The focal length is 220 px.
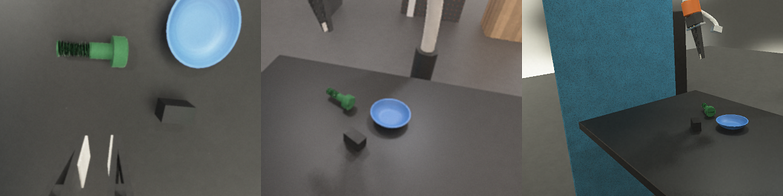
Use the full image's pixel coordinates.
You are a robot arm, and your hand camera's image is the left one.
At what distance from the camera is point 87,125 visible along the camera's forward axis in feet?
1.054

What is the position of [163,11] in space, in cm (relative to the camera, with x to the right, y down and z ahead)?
(4.3, -11.3, 29.0)

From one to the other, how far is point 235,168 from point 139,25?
0.318 meters

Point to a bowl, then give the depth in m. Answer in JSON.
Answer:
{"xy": [204, 26], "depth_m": 0.305}

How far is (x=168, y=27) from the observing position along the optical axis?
0.275 m

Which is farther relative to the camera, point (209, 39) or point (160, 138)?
point (160, 138)

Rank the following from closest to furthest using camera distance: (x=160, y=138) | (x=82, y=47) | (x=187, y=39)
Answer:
(x=82, y=47) < (x=187, y=39) < (x=160, y=138)

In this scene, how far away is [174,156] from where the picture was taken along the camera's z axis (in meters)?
0.375

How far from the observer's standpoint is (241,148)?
0.403 meters

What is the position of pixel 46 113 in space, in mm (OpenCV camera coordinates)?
(-114, 21, 302)

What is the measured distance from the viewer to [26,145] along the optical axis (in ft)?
1.020

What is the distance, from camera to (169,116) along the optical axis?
1.018 ft

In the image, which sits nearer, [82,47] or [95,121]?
[82,47]

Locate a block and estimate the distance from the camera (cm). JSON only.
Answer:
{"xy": [174, 111], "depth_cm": 31.0}

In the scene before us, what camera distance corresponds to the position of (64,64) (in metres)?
0.285

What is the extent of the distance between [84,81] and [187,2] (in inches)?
6.60

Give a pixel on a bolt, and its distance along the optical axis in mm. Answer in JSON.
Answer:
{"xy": [98, 50], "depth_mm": 261}

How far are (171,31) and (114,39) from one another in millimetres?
80

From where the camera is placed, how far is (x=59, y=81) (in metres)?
0.291

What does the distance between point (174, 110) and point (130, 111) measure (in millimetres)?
65
